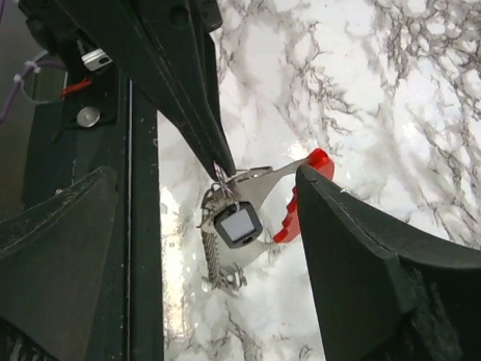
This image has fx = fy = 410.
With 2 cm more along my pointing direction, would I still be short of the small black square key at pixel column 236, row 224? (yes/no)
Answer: no
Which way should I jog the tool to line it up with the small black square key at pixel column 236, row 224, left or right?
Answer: right
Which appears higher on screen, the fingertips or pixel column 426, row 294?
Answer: the fingertips
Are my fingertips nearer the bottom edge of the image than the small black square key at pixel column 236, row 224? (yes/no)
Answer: no
